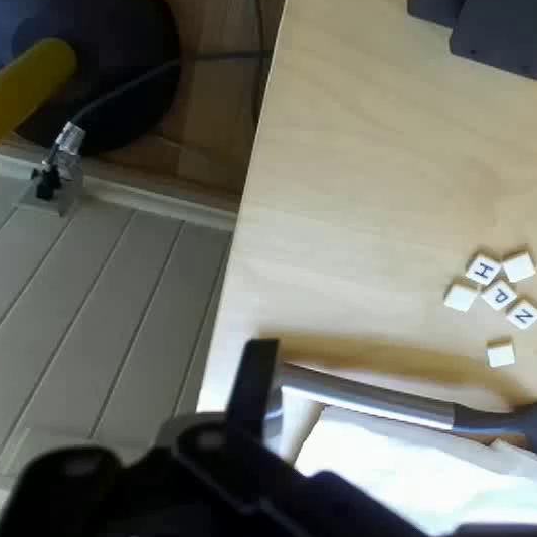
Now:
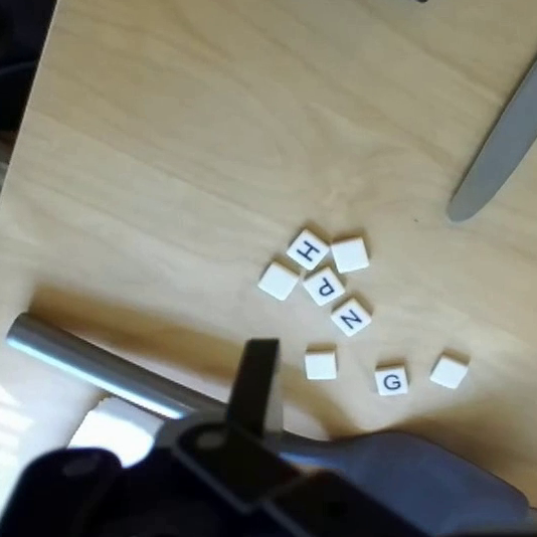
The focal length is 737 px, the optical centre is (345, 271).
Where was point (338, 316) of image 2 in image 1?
[512, 315]
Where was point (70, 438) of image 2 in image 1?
[298, 443]
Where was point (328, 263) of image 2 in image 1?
[500, 277]
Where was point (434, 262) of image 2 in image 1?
out of view
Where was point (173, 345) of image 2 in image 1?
[375, 359]
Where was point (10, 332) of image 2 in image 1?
hidden
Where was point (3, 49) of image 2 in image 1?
[92, 81]
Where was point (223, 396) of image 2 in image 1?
[420, 391]
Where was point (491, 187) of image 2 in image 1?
out of view
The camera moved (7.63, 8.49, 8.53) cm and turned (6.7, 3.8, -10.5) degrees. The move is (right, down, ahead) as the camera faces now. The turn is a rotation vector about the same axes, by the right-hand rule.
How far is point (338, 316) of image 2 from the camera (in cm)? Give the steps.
In image 1: (512, 315)
Lens distortion: small
Without the rotation = (512, 315) rotated by (-6.7, -3.8, 10.5) degrees = (445, 427)
Shift in y = 427 − 316 = 111 px
Pixels from centre = 427 − 271 = 156 px
Depth = (focal length × move down − pixels from centre × move ahead) ÷ shift = (737 × 8.49 − 156 × 8.53) ÷ 111 = (6257.13 − 1330.68) ÷ 111 = 4926.45 ÷ 111 = 44.4 cm
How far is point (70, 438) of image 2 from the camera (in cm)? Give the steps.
In image 1: (298, 443)
Lens distortion: small
Without the rotation = (298, 443) rotated by (-6.7, -3.8, 10.5) degrees = (206, 521)
Shift in x = 206 − 70 = 136 px
Pixels from centre = 206 − 345 = -139 px
Depth = (focal length × move right − pixels from centre × move ahead) ÷ shift = (737 × 7.63 − (-139) × 8.53) ÷ 136 = (5623.31 − (-1185.67)) ÷ 136 = 6808.98 ÷ 136 = 50.1 cm
